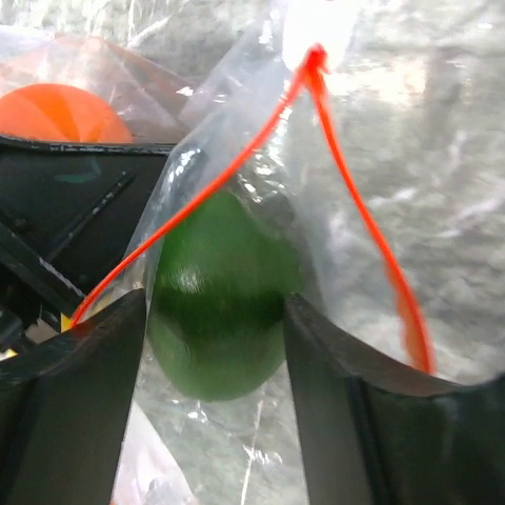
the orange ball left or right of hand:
left
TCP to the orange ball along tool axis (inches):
3.1
